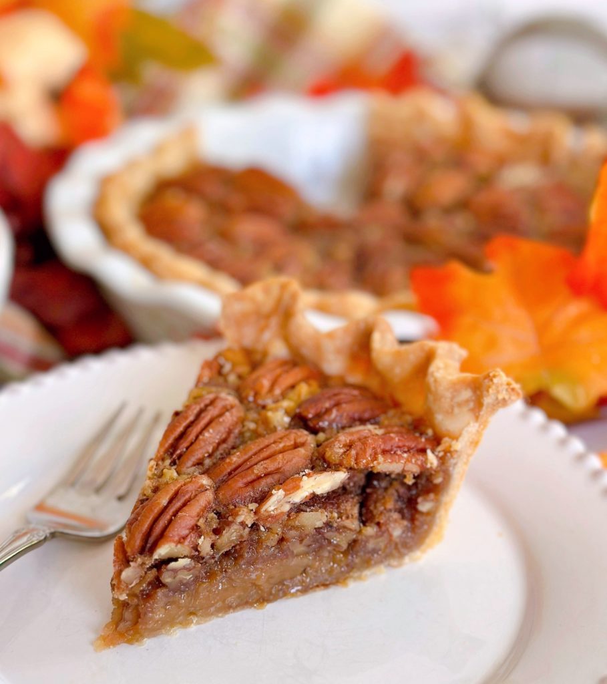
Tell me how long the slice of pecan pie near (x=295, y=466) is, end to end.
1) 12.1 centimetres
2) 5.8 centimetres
1) 12.1 centimetres
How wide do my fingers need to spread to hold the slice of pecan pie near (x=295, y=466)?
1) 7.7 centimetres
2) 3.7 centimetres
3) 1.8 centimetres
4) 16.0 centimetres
1) 7.7 centimetres
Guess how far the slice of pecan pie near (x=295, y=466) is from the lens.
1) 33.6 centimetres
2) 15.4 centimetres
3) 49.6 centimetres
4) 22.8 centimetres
1) 33.6 centimetres
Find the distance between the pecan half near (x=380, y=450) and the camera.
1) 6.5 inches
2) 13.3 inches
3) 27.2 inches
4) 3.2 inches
2) 13.3 inches
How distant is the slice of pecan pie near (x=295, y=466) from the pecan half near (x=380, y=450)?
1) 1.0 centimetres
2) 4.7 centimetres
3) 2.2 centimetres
3) 2.2 centimetres
